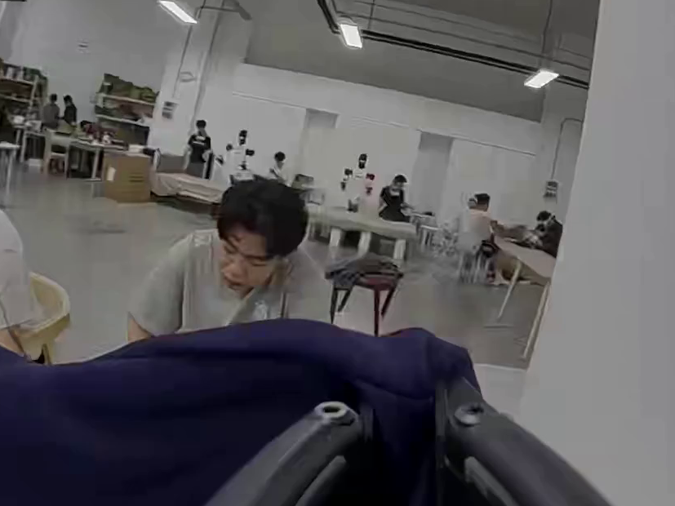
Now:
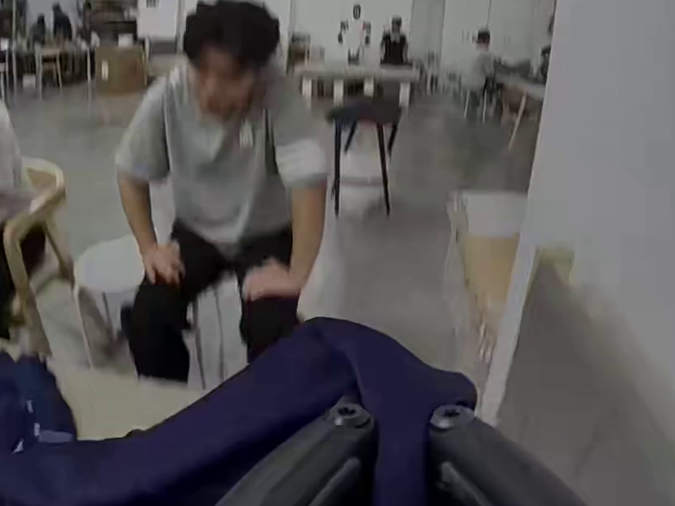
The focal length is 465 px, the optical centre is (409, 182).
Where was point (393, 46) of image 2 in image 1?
[393, 199]
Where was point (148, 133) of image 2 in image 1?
[166, 289]
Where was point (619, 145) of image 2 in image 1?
[615, 372]
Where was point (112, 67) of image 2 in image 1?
[118, 171]
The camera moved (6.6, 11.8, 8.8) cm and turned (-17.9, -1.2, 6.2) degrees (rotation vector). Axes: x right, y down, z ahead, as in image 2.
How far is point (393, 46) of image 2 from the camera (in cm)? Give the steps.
Same point in image 1: (393, 199)
Lens distortion: small
With the camera's turn undone = (393, 199) rotated by (17.9, 1.2, -6.2) degrees = (396, 52)
Parallax in y = 52 - 46 = 6 px, too small to triangulate
Depth ~ 753.7 cm
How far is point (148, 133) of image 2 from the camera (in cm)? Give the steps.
Same point in image 1: (166, 289)
Lens distortion: too large to triangulate
Depth ~ 106.6 cm
